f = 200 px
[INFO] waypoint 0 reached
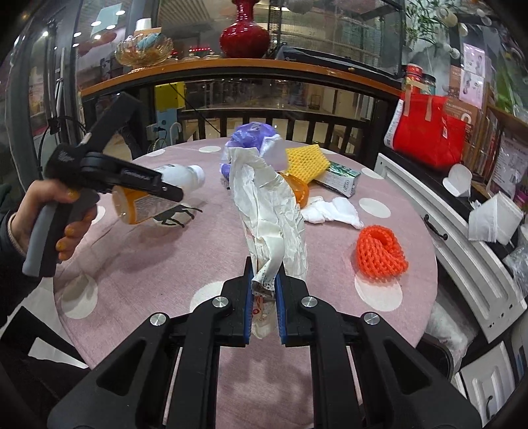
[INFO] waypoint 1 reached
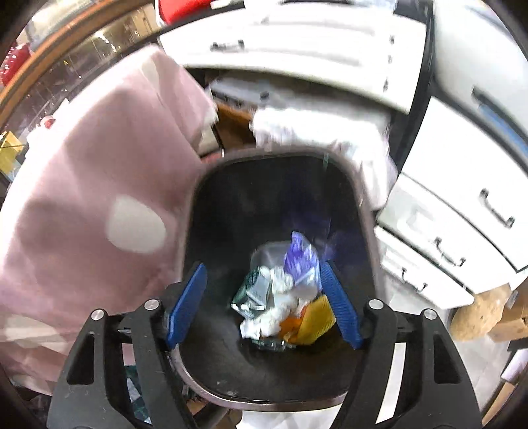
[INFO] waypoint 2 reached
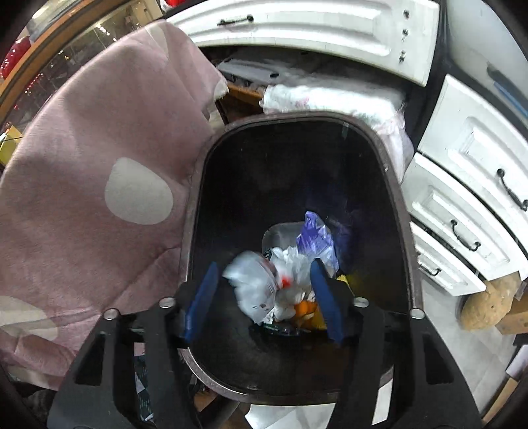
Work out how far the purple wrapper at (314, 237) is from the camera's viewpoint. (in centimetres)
Roughly 37.1cm.

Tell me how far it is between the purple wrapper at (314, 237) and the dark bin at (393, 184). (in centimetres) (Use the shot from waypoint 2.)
I'd say 22.0cm.

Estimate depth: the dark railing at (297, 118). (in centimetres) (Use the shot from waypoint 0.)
The camera is 118.4cm from the dark railing at (297, 118).

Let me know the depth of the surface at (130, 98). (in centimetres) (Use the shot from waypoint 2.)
The depth is 11.6cm.

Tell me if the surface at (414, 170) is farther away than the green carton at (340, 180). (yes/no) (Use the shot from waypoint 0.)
yes

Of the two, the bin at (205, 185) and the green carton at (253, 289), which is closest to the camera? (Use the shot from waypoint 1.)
It's the bin.

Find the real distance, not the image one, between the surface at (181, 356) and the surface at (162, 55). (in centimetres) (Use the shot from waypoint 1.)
Roughly 36.2cm.

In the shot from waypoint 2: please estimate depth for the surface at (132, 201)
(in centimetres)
Somewhere near 13.6cm.

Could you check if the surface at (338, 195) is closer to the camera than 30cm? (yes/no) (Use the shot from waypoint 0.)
no

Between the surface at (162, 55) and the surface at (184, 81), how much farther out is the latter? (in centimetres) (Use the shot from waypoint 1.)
Roughly 6.1cm farther from the camera.

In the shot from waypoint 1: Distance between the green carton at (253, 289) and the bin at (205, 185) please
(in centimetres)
Straight line: 19.9cm.

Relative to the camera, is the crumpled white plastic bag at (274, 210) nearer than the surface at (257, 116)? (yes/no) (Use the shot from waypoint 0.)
yes

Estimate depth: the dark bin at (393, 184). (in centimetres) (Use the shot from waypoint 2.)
Roughly 16.5cm.

